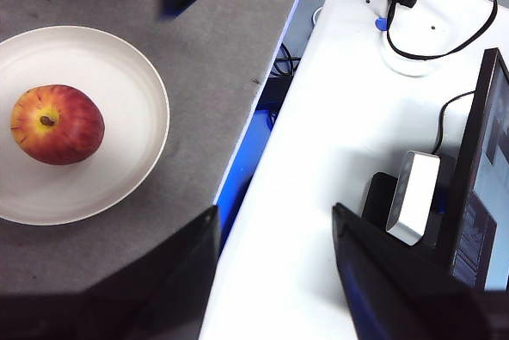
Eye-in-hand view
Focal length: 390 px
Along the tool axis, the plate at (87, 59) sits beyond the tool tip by 30cm.
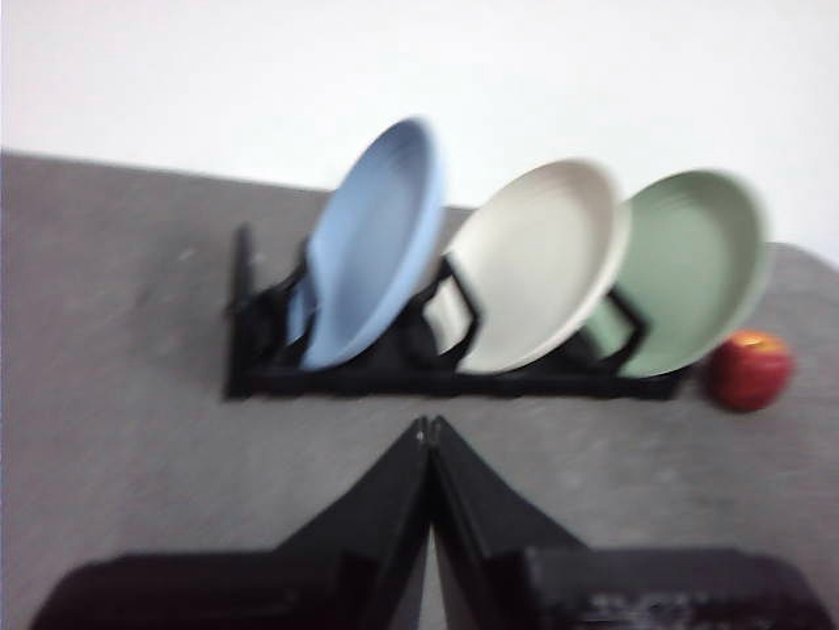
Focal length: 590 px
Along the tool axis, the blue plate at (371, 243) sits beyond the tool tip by 35cm.
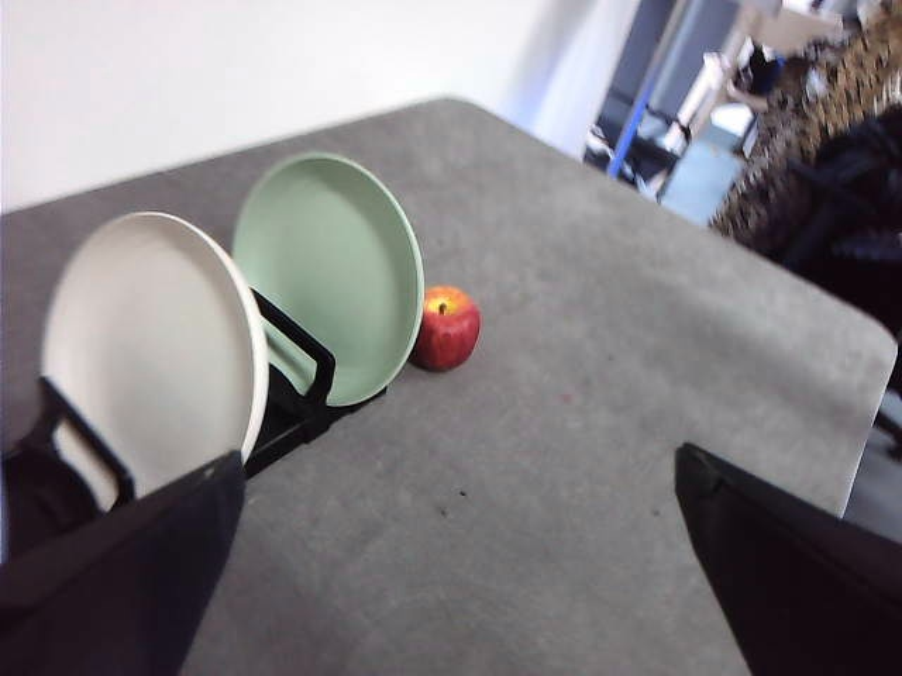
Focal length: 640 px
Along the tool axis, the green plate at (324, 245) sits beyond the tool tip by 41cm.
